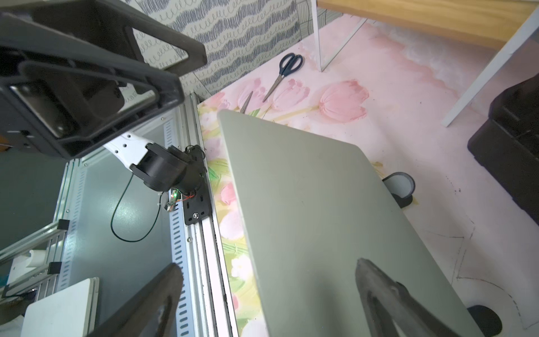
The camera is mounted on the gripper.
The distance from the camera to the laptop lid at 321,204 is fourteen centimetres.
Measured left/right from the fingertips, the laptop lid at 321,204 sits four centimetres right.
